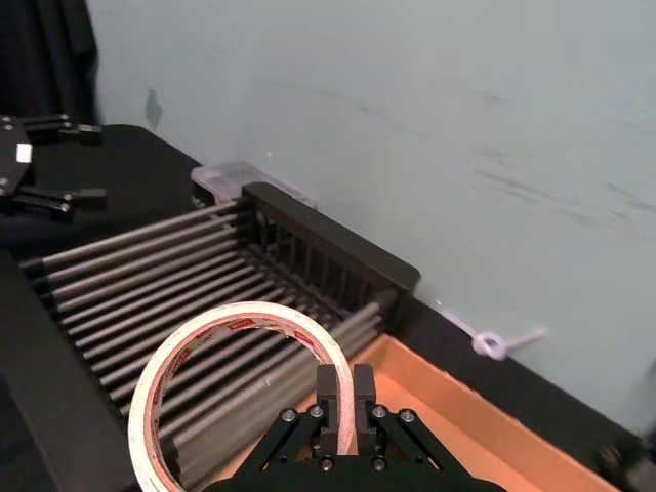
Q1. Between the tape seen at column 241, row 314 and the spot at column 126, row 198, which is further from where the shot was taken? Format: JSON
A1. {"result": "spot at column 126, row 198"}

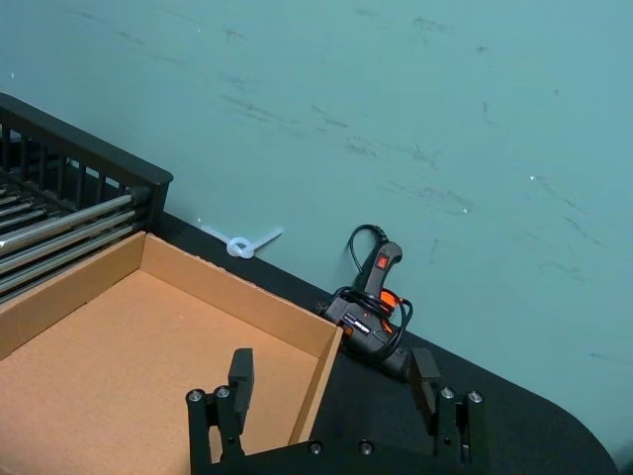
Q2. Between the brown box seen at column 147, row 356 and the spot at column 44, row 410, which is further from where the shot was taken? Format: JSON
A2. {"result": "brown box seen at column 147, row 356"}

